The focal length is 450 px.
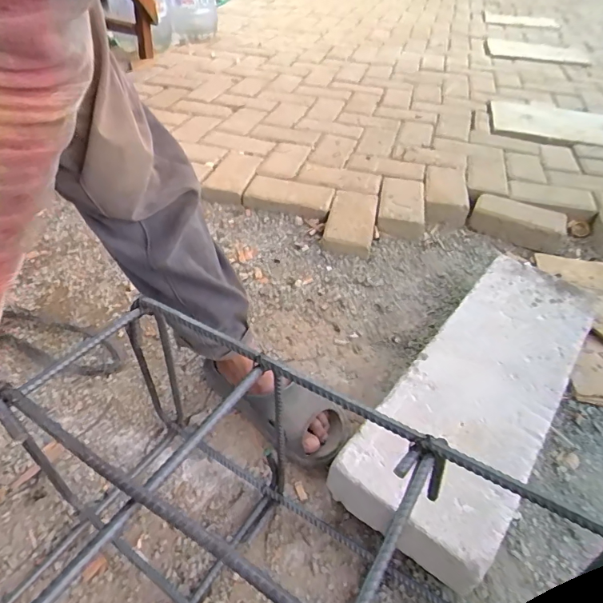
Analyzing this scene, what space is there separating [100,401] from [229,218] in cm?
50.5

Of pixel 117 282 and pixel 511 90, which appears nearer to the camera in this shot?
pixel 117 282

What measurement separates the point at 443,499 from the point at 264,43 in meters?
1.90

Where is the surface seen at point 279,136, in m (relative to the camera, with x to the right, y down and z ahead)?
(-0.063, -0.471, 1.297)

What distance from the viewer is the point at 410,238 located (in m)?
0.98

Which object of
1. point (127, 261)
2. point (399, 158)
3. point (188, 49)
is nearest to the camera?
point (127, 261)

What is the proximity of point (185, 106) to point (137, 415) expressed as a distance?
1.07 m

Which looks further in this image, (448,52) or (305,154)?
(448,52)

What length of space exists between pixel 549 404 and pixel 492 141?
89.0 centimetres

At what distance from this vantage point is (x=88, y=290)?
874 millimetres

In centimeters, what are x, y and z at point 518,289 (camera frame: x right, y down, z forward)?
(36.4, -2.1, 75.9)

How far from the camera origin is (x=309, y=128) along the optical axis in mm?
1327

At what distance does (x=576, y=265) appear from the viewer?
2.946 feet

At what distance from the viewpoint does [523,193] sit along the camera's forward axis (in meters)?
1.02

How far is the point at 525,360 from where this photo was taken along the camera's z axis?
0.65 meters

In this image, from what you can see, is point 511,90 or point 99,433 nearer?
point 99,433

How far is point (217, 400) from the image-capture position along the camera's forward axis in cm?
70.2

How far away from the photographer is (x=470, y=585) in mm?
466

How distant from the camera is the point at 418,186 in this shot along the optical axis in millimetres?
1081

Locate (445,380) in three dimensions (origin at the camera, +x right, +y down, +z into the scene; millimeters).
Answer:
(204, 111, 639)

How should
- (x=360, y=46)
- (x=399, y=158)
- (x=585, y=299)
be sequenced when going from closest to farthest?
(x=585, y=299), (x=399, y=158), (x=360, y=46)

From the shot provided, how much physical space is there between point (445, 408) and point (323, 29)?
6.648 feet

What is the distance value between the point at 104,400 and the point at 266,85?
125.5 centimetres
